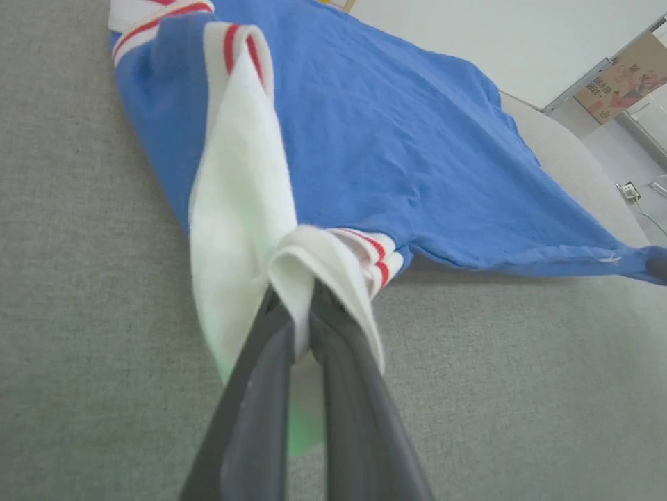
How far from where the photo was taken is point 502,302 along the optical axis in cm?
25.5

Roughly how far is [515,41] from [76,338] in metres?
1.542

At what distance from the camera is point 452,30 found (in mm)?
1127

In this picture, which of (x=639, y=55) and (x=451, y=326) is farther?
(x=639, y=55)

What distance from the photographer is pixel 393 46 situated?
0.346m

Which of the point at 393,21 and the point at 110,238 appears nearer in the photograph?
the point at 110,238

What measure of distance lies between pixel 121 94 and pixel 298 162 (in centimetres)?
9.7

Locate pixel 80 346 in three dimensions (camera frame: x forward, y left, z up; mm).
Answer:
(111, 91, -35)

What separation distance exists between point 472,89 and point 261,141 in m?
0.374

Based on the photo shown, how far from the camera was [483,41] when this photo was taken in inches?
47.17

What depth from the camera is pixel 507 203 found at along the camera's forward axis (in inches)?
12.43

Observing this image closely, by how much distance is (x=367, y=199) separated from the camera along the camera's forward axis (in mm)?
215

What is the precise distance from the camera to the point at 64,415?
0.336 feet

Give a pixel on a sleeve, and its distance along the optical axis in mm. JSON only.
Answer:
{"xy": [244, 175], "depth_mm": 101}

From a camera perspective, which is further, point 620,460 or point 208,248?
point 620,460

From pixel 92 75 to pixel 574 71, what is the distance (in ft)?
5.921

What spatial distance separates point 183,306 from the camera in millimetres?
134

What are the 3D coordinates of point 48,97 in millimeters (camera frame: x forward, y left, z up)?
(136, 131, 71)
